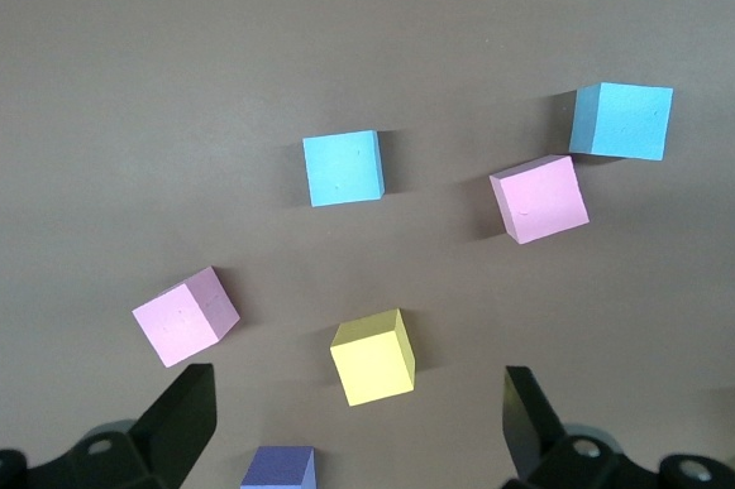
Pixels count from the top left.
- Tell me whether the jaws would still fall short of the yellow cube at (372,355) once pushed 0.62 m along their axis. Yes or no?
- no
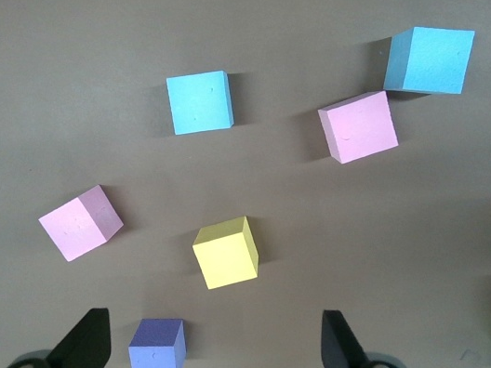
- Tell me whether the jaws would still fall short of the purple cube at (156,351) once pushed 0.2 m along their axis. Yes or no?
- yes
